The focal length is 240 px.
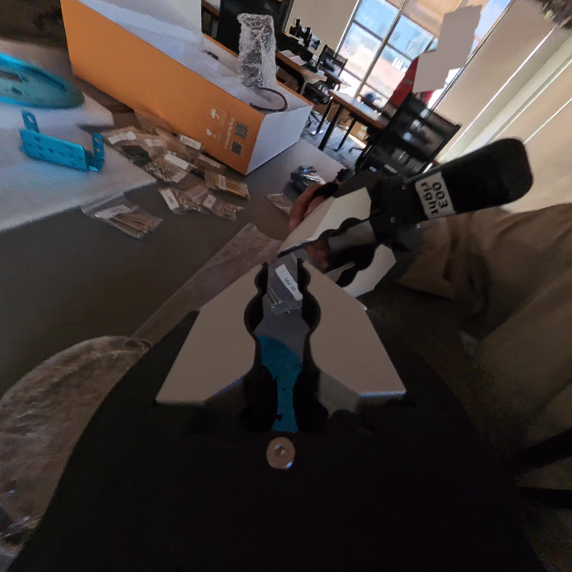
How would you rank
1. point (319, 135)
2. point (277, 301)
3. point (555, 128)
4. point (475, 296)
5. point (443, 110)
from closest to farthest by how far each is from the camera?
point (277, 301) → point (475, 296) → point (555, 128) → point (319, 135) → point (443, 110)

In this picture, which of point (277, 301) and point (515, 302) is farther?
point (515, 302)

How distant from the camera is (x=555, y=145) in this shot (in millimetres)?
2612

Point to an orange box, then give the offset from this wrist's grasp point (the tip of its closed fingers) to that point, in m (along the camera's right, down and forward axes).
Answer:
(161,80), offset (-0.167, -0.260, 0.168)

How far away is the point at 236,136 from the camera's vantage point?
33.8 centimetres

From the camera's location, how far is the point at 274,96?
46.1 centimetres

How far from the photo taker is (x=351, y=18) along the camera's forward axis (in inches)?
176.99

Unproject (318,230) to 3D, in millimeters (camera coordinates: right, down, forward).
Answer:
(23, -40, 170)

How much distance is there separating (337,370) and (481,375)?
0.33m

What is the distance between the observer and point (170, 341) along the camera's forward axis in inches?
3.18

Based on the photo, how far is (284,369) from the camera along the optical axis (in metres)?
0.19

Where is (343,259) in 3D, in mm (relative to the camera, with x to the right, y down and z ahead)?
(57, -27, 242)

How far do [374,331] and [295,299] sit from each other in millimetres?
91

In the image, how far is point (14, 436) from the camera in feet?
0.35

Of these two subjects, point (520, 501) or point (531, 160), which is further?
point (531, 160)

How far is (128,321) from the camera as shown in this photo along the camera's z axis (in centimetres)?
16.9

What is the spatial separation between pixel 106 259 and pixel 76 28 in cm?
35.9

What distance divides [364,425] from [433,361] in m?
0.27
